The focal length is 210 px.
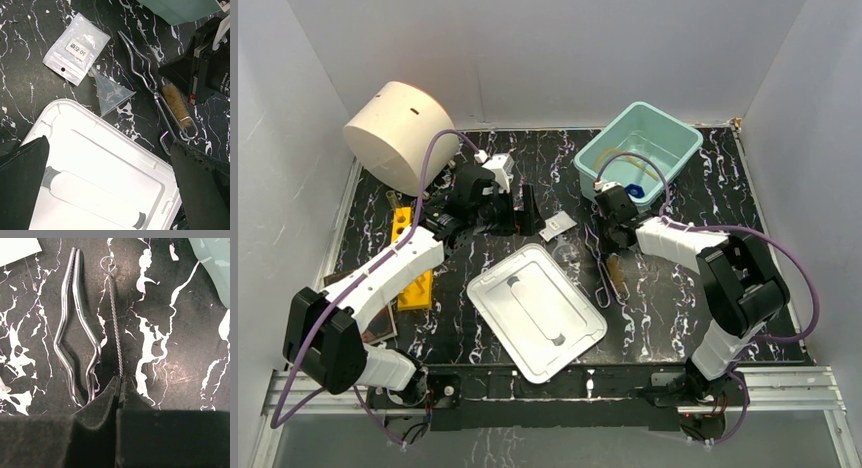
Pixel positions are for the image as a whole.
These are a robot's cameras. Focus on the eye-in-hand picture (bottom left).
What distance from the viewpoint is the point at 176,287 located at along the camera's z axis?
0.472 feet

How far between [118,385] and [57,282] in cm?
8.5

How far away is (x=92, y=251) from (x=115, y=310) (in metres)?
0.043

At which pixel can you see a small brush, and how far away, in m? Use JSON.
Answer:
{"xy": [114, 319], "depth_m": 0.153}

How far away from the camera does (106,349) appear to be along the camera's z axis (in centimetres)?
16.0

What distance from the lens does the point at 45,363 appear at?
166 millimetres

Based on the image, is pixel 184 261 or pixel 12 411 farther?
pixel 12 411

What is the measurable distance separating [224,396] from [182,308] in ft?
0.265

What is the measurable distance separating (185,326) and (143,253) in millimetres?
59

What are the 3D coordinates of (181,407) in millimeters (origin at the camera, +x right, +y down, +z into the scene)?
(56, 45, 169)

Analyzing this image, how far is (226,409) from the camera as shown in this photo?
16.7 cm

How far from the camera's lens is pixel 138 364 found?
161 millimetres

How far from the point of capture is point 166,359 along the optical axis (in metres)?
0.159

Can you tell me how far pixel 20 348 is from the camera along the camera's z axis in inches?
6.45

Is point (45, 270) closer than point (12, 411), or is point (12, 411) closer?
point (45, 270)

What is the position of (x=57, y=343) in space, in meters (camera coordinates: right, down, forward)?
(-0.043, -0.007, 0.160)

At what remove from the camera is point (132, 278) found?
144 mm
